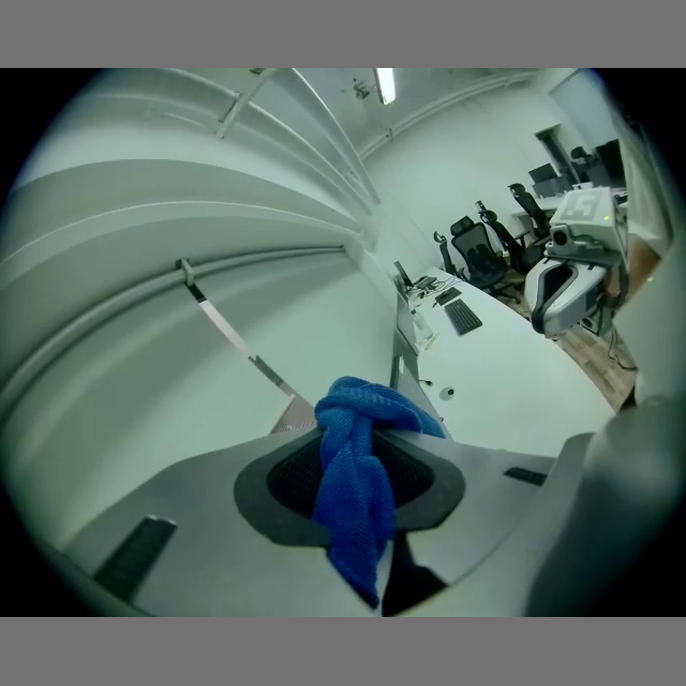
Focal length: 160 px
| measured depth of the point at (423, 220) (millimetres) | 2051 |
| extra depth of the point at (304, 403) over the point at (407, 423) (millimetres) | 471 |
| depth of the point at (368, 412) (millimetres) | 104 |
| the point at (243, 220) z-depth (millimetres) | 481 |
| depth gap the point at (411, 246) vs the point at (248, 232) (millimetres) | 1737 |
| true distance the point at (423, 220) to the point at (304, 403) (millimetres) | 2976 |
